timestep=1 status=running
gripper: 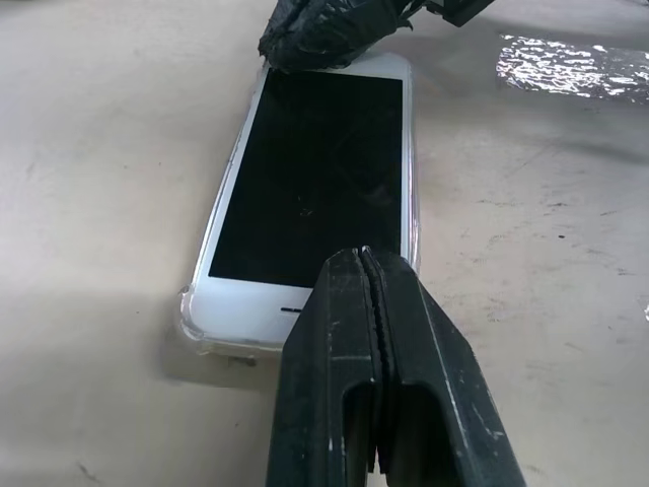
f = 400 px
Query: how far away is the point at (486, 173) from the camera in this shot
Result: approximately 0.141 meters
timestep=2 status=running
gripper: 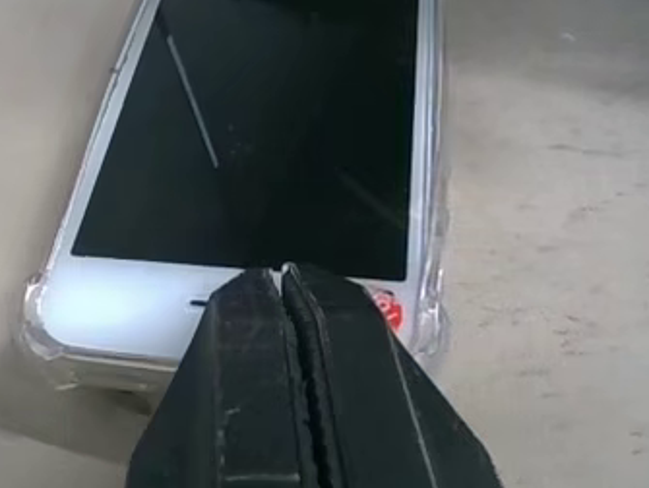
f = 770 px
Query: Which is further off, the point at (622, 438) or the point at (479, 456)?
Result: the point at (622, 438)
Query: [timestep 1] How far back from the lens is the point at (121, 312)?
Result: approximately 0.107 meters
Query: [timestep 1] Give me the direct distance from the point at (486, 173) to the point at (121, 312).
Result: approximately 0.124 meters
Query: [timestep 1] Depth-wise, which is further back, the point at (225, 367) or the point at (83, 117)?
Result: the point at (83, 117)
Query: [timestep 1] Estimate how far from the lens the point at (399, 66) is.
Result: approximately 0.169 meters
